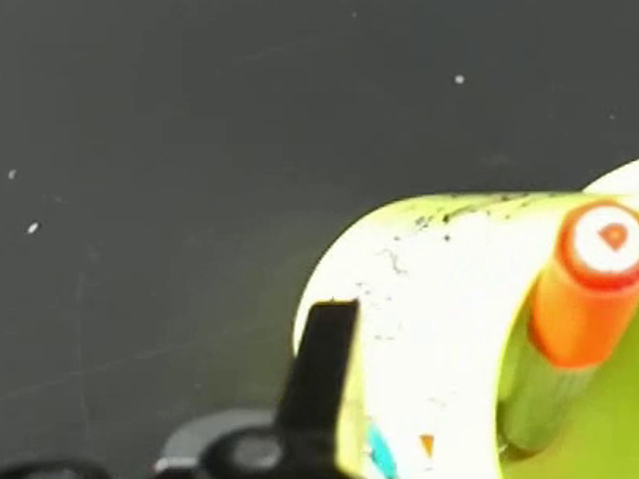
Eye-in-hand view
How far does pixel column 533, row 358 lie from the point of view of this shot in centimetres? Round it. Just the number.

25

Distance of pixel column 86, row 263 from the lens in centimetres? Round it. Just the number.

28

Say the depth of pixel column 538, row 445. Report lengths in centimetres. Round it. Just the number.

30

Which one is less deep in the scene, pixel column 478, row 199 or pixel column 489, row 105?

pixel column 478, row 199

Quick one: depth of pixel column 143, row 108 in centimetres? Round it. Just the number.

29

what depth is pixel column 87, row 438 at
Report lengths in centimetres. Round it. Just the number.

28

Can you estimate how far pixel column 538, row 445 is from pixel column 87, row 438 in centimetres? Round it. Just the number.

11

